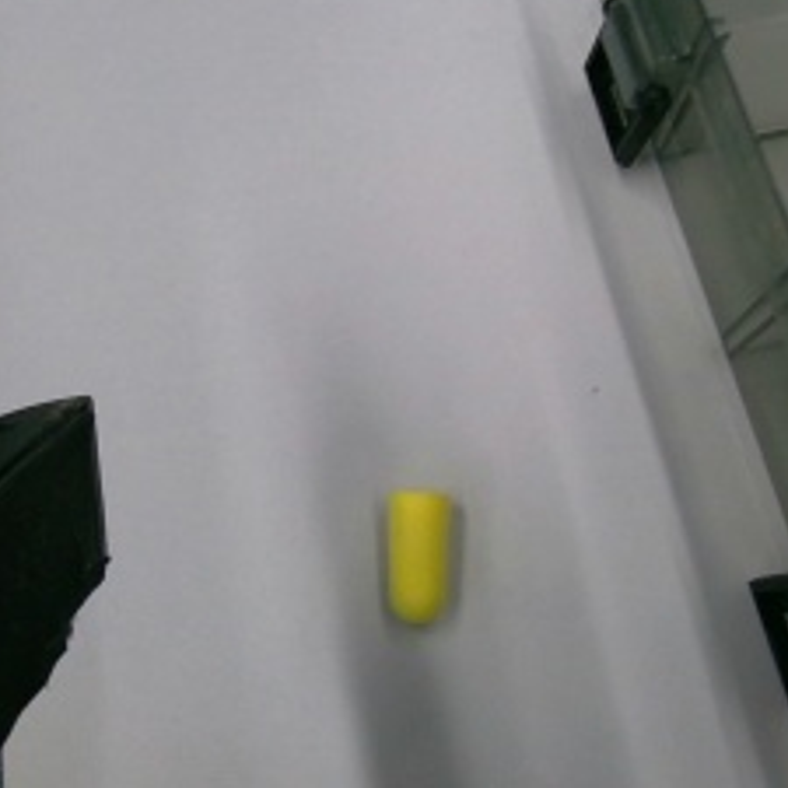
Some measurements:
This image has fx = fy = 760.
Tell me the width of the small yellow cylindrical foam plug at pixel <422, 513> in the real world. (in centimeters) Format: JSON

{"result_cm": 1.2}

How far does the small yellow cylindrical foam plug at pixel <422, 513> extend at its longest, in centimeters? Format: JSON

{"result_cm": 2.5}

